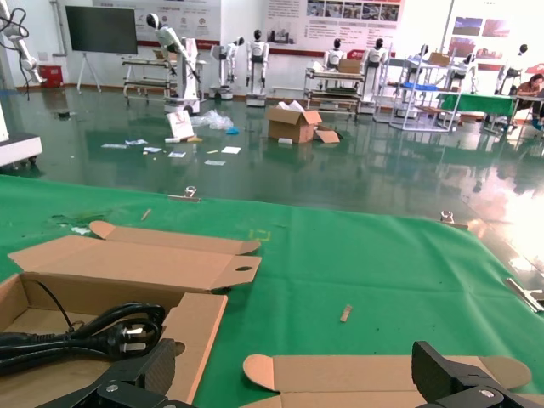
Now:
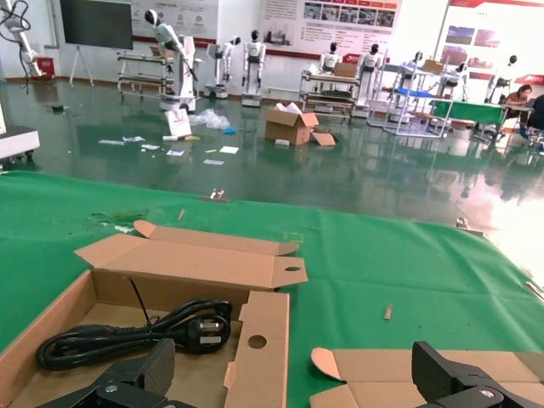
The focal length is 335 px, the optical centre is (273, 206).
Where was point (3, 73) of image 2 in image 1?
[13, 82]
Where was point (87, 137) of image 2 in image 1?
[93, 142]
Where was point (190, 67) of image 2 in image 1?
[193, 69]
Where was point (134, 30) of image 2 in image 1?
[138, 35]
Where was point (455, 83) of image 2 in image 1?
[463, 75]
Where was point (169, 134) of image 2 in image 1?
[172, 136]
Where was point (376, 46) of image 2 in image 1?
[380, 41]
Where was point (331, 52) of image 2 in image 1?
[335, 48]
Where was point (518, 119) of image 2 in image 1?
[530, 110]
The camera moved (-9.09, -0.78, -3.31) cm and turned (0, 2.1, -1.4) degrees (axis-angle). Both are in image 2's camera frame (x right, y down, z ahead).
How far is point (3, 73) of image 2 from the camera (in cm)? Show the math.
Same point in image 1: (13, 82)
Lens distortion: small
With the camera's turn undone = (13, 82) rotated by (0, -2.1, 1.4) degrees = (-4, 72)
Shift in x = -4 - 3 = -7 px, too small to triangulate
Depth ≈ 511.5 cm
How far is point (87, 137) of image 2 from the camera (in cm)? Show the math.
Same point in image 1: (93, 142)
Lens distortion: small
With the camera's turn undone = (93, 142) rotated by (0, -2.1, 1.4) degrees = (79, 136)
Shift in x = 79 - 87 = -8 px, too small to triangulate
Depth ≈ 350.9 cm
